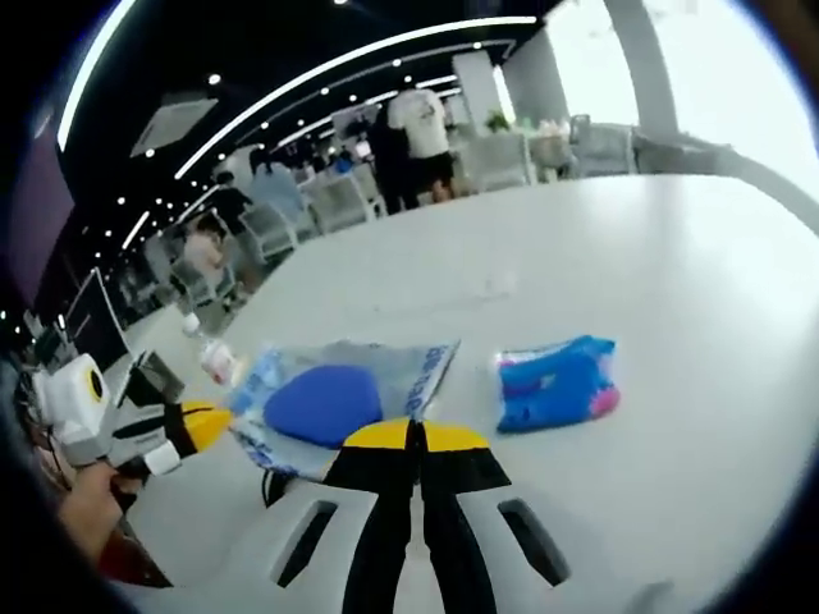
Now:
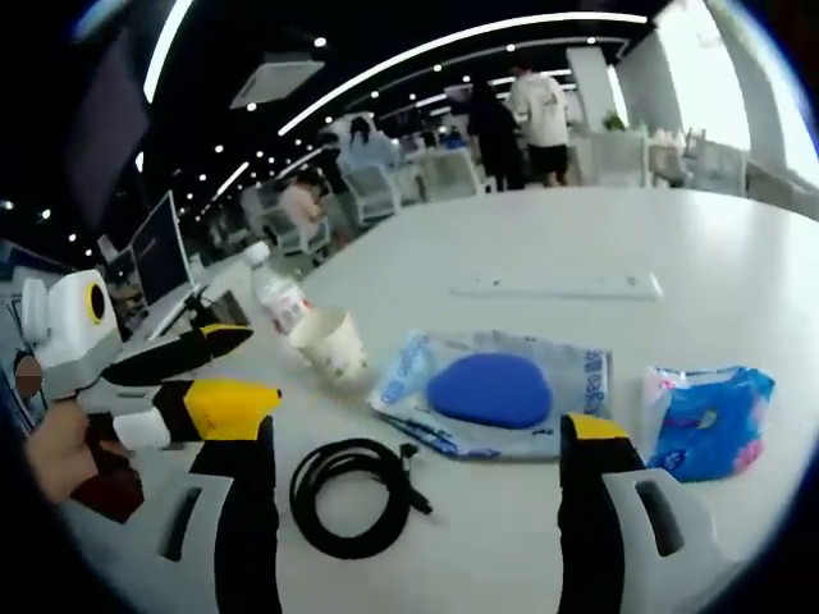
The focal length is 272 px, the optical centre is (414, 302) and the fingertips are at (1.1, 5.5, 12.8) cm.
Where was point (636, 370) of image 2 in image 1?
[484, 357]
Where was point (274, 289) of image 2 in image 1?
[209, 350]
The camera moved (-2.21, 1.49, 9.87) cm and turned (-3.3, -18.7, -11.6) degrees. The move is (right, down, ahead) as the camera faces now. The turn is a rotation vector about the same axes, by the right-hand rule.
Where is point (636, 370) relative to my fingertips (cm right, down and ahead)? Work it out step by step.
Match in image 1: (484, 357)
Lens distortion: too large to triangulate
Depth by eye ≈ 17.9 cm
Right of the camera ≈ 20.1 cm
Down from the camera ≈ 6.2 cm
From the fingertips = (right, down, depth) − fingertips = (20.1, 6.2, 17.9) − (1.1, 5.5, 12.8) = (19.0, 0.7, 5.1) cm
If I closed now, would that point be between the fingertips? no
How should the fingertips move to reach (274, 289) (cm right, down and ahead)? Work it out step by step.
Match in image 1: (209, 350)
Lens distortion: too large to triangulate
Depth by eye ≈ 28.5 cm
Right of the camera ≈ -16.2 cm
Down from the camera ≈ -1.5 cm
From the fingertips = (right, down, depth) − fingertips = (-16.2, -1.5, 28.5) − (1.1, 5.5, 12.8) = (-17.3, -7.0, 15.7) cm
If I closed now, would that point be between the fingertips? no
